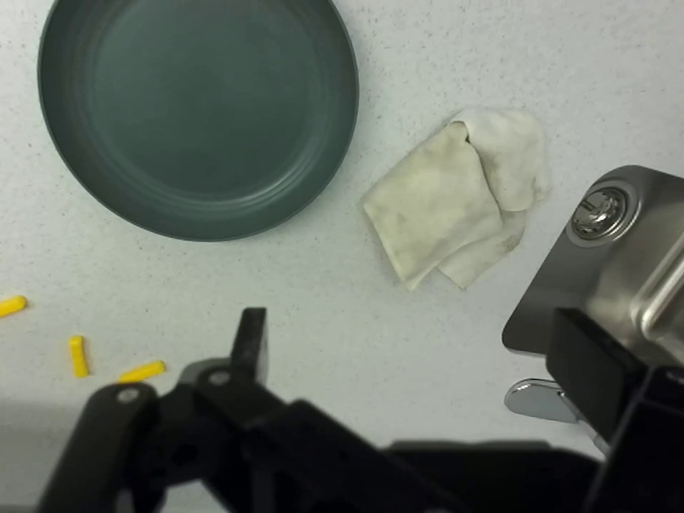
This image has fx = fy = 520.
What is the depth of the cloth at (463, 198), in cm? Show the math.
Physical size: about 18.9 cm
Endpoints: (390, 259), (543, 133)
Size in pixels = sqrt((543 - 390)^2 + (259 - 133)^2) = 198 px
Distance from the camera = focal length * physical size / size in pixels = 520 * 18.9 / 198 = 49.6 cm
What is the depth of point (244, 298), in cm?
57.9
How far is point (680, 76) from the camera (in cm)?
50.3
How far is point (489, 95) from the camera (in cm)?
48.9
